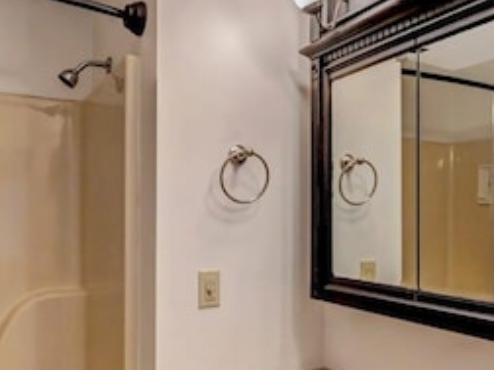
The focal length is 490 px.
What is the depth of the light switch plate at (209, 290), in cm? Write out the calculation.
Edges: (209, 270), (209, 308)
Real size ≈ 11.1 cm
Apparent size = 308 - 270 = 38 px
Depth = focal length * real size / apparent size = 490 * 11.1 / 38 = 143.1 cm
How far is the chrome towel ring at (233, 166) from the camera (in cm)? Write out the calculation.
Edges: (243, 144), (243, 206)
Real size ≈ 18.2 cm
Apparent size = 206 - 144 = 62 px
Depth = focal length * real size / apparent size = 490 * 18.2 / 62 = 143.8 cm
